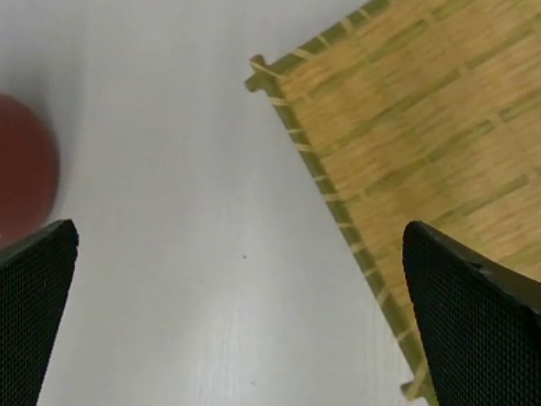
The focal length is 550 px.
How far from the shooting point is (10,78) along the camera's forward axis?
461 millimetres

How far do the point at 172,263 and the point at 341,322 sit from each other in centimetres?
12.7

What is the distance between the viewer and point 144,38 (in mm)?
399

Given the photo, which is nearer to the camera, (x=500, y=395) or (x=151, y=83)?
(x=500, y=395)

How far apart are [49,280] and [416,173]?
232mm

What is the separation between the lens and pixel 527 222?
11.46 inches

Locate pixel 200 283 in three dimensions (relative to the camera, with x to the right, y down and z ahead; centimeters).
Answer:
(-4.9, 5.5, 37.9)

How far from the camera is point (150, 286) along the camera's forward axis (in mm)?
397

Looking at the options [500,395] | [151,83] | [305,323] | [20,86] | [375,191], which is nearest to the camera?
[500,395]

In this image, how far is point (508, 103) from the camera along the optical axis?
0.964ft

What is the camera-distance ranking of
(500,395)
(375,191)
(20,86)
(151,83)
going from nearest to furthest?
1. (500,395)
2. (375,191)
3. (151,83)
4. (20,86)

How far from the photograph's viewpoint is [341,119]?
0.33 metres

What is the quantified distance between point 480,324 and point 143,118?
335mm

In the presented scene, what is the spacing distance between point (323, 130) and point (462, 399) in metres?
0.23

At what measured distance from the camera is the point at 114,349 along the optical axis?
0.41m

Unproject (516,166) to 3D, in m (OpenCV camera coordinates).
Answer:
(0.131, -0.020, 0.293)

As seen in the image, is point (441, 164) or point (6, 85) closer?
point (441, 164)

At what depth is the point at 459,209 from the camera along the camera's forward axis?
0.30 meters

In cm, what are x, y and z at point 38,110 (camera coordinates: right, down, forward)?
(-19.7, -7.8, 44.6)

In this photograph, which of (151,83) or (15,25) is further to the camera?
(15,25)

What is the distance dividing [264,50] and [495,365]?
29.2 centimetres

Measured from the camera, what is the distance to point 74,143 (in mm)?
428

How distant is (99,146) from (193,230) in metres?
0.11
